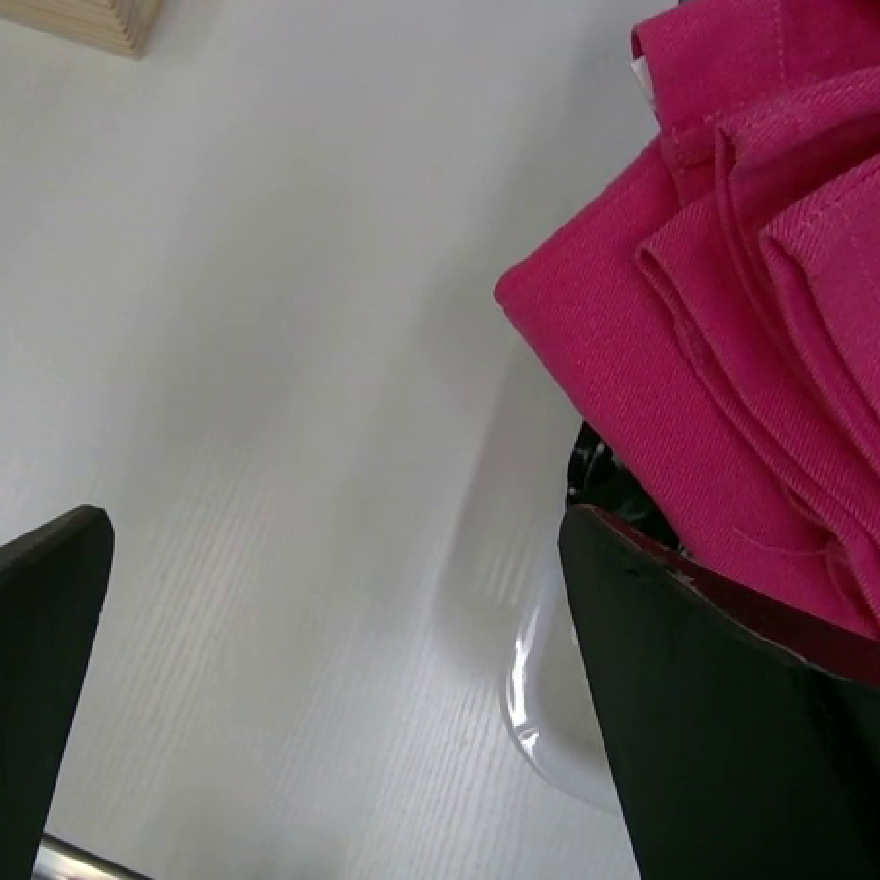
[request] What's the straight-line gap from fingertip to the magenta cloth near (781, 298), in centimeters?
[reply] 13.0 cm
